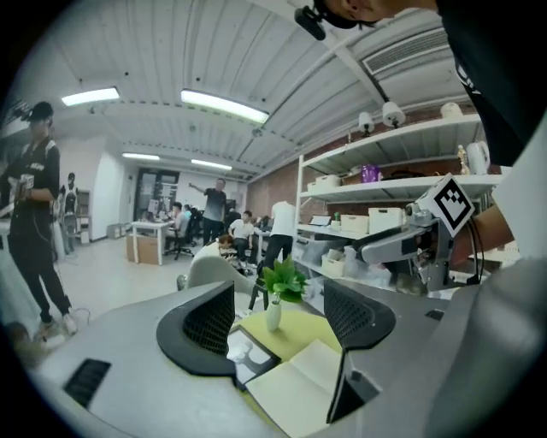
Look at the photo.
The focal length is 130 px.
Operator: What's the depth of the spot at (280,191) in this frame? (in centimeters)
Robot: The depth is 341.6cm.
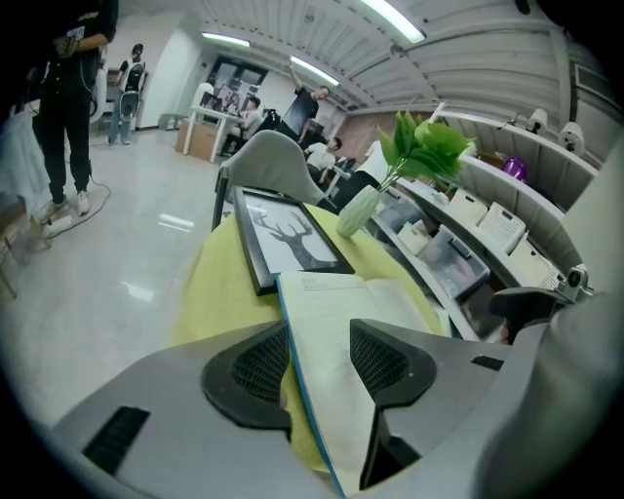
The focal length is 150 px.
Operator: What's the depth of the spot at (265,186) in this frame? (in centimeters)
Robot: The depth is 69.0cm.
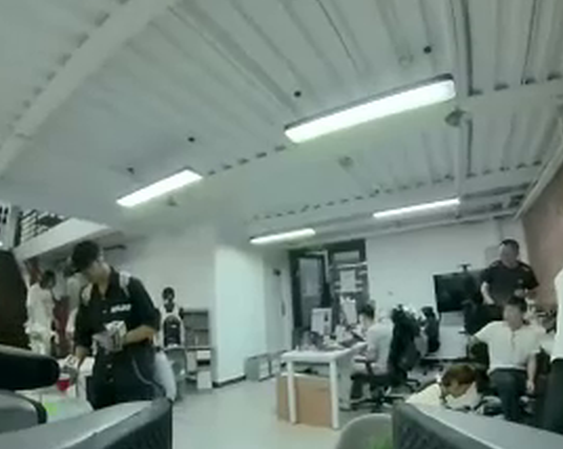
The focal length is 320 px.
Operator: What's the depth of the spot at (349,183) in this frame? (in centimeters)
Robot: The depth is 432.2cm.
